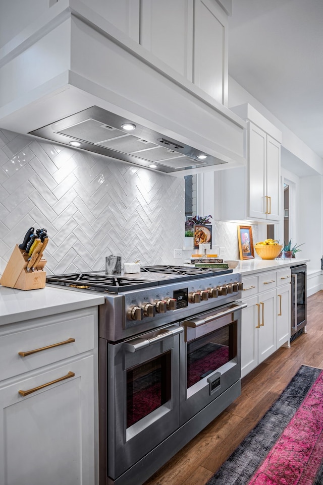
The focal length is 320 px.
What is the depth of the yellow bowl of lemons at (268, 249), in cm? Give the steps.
Edges: (254, 247), (282, 247)
True size ≈ 34.4 cm
Size in the image = 282 - 254 = 28 px
Distance from the camera = focal length × true size / size in the image = 320 × 34.4 / 28 = 393.1 cm
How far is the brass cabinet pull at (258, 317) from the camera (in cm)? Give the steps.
Edges: (258, 303), (258, 328)
True size ≈ 21.1 cm
Size in the image = 328 - 303 = 25 px
Distance from the camera = focal length × true size / size in the image = 320 × 21.1 / 25 = 270.1 cm
